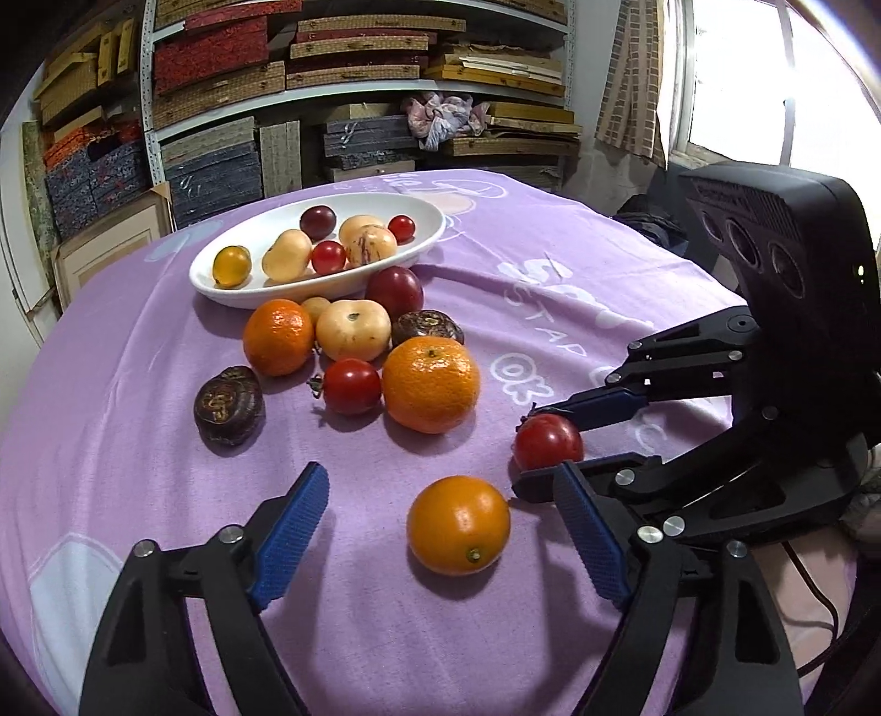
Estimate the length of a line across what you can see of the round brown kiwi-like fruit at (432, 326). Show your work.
Real size ≈ 3.9 cm
Edges: (392, 328), (459, 326)
Apparent size = sqrt((459 - 392)^2 + (328 - 326)^2) = 67 px
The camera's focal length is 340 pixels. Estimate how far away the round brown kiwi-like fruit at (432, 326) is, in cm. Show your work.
Distance from the camera = focal length * real size / apparent size = 340 * 3.9 / 67 = 19.8 cm
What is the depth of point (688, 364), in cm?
12.0
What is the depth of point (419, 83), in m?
1.00
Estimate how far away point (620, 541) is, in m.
0.07
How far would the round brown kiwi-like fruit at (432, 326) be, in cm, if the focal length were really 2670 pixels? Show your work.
Distance from the camera = focal length * real size / apparent size = 2670 * 3.9 / 67 = 155.4 cm
